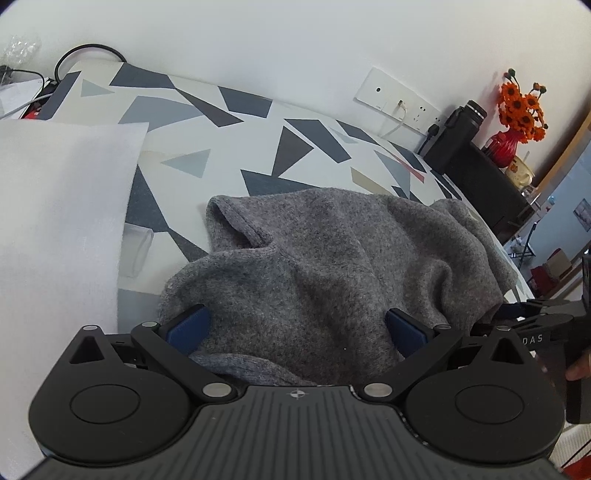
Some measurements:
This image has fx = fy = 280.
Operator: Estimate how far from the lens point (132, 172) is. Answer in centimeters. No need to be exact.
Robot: Roughly 19 centimeters.
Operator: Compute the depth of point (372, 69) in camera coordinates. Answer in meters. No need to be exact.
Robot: The camera is 0.48 meters from point (372, 69).
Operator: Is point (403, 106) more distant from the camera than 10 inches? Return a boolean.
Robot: True
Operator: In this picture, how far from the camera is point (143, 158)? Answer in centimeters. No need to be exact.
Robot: Depth: 22 centimeters.
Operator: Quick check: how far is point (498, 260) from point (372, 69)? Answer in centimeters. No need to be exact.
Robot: Straight line: 46 centimeters.
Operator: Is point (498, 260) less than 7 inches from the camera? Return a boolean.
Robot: False
